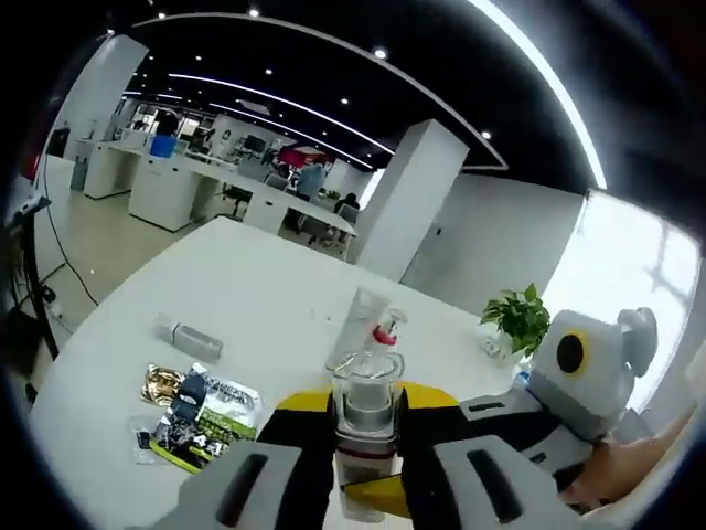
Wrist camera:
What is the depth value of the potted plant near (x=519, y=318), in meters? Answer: 0.838
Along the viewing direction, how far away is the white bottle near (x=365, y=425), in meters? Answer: 0.086
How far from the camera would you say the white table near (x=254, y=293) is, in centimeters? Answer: 51.6
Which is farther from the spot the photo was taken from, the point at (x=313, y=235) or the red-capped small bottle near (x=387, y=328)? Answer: point at (x=313, y=235)
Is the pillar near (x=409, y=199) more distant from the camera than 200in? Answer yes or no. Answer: no
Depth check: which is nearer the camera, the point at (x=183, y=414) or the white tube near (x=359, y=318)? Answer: point at (x=183, y=414)
